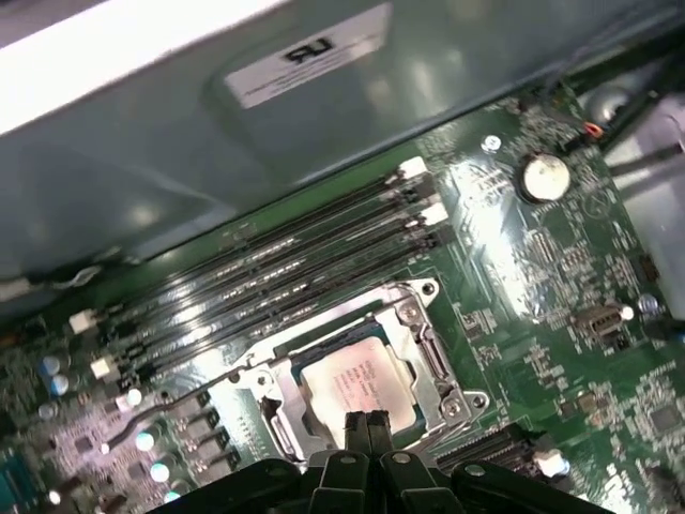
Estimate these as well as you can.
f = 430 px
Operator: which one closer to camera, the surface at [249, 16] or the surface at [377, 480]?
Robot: The surface at [249, 16].
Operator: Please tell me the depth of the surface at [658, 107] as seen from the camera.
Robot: ~20.7 centimetres.
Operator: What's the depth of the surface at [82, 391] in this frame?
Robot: ~18.9 centimetres.
